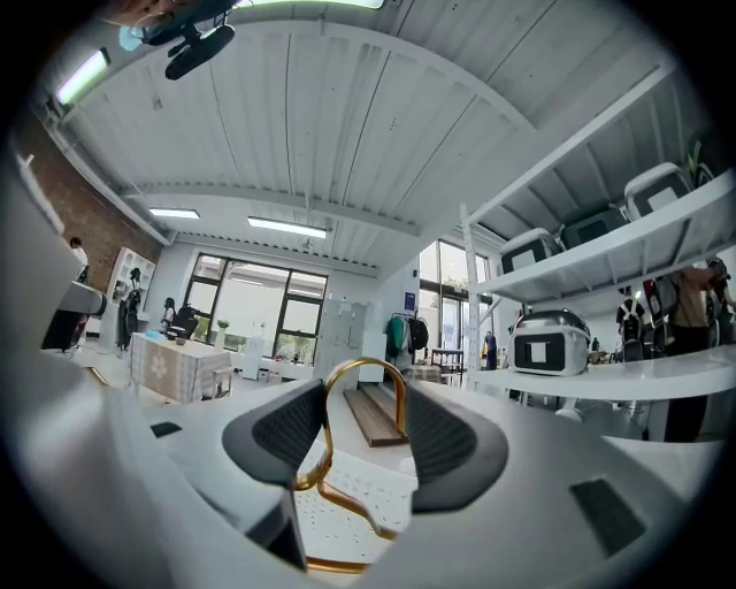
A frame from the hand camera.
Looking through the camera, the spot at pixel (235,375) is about 2524 mm away.
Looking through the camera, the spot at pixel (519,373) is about 558 mm away.
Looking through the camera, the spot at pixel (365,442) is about 1409 mm away.
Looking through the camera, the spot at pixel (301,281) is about 3773 mm away.
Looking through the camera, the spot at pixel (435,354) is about 3121 mm away.
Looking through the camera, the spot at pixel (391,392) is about 2544 mm away.
